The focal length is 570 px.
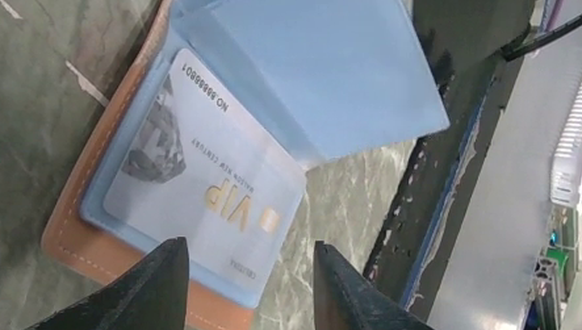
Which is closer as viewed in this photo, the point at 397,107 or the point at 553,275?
the point at 397,107

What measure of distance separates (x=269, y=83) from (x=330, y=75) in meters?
0.021

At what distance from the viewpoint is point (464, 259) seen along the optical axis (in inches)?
19.02

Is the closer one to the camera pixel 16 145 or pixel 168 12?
pixel 16 145

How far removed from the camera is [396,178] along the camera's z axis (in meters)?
0.342

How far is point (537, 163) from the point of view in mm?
681

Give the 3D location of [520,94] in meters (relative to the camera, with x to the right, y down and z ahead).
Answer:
(0.220, -0.068, 0.553)

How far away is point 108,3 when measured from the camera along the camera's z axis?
0.519 ft

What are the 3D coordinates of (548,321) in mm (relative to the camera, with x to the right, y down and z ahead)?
(420, 255, 924)

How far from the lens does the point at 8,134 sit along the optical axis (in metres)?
0.140

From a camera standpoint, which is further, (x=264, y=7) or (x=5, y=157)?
(x=264, y=7)

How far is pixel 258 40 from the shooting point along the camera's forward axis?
18.2 cm

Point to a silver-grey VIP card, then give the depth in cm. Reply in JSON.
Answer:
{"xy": [206, 178], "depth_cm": 18.6}

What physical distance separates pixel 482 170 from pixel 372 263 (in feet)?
0.618

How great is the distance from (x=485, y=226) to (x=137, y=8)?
43.2 centimetres

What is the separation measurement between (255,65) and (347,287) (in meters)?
0.103

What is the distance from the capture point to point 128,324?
87mm

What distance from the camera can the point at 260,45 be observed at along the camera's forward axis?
184 millimetres
